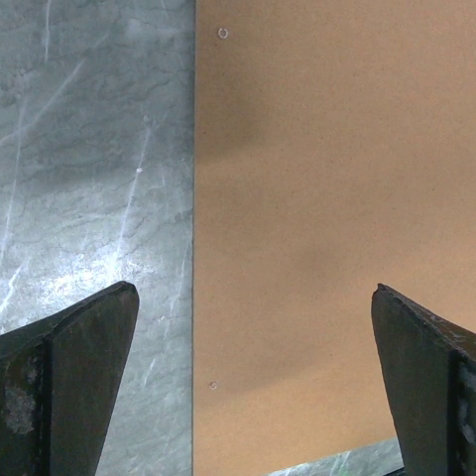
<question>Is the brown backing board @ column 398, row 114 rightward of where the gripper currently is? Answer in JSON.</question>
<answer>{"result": true}</answer>
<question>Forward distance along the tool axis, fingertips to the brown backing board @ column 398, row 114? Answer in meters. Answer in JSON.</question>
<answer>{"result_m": 0.139}</answer>
